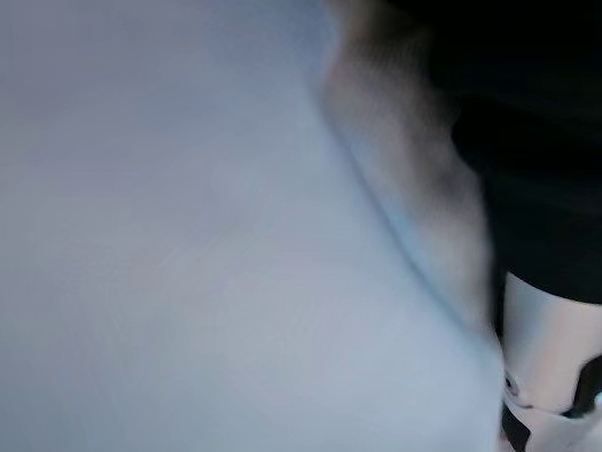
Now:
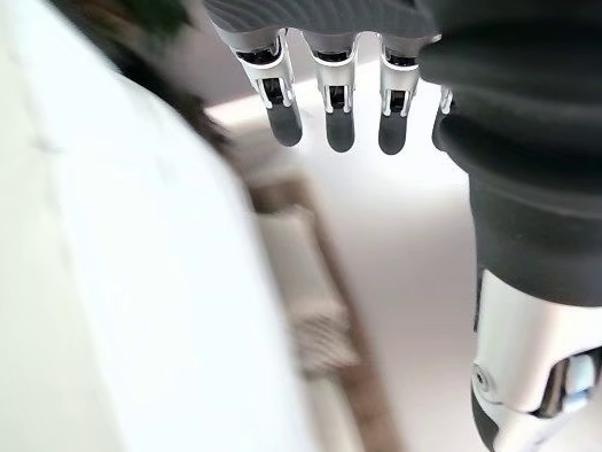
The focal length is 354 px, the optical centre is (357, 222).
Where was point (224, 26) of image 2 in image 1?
moved
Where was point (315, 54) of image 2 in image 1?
moved
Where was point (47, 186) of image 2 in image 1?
out of view
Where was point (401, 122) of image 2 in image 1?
moved
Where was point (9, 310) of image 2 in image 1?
out of view
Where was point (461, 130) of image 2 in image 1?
on the gripper
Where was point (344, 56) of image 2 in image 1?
moved
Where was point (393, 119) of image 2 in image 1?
moved
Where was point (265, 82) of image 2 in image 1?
moved
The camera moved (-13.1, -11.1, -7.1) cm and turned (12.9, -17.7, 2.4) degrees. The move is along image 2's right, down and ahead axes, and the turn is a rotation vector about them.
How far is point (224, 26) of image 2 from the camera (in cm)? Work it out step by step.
In image 1: it moved, so can't triangulate
Depth ≈ 9.5 cm
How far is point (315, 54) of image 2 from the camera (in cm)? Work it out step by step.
In image 1: it moved, so can't triangulate
Depth ≈ 12.5 cm
